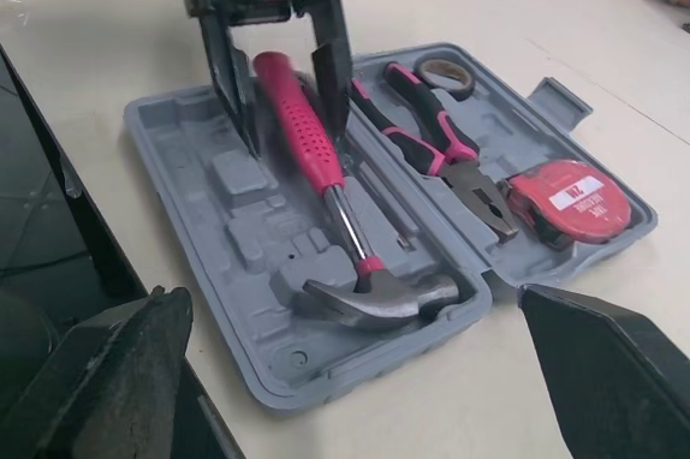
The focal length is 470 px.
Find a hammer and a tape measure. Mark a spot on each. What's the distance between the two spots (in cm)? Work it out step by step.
Hammer: at (382, 303), depth ≈ 20.5 cm
Tape measure: at (570, 202), depth ≈ 26.0 cm
Difference across the image ≈ 12.1 cm
Depth difference = 26.0 - 20.5 = 5.5 cm
Total distance = sqrt(difference across the image^2 + depth difference^2) = sqrt(12.1^2 + 5.5^2) = 13.3 cm
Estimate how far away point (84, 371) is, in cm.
6.0
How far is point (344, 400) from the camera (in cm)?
19.8
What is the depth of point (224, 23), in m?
0.233
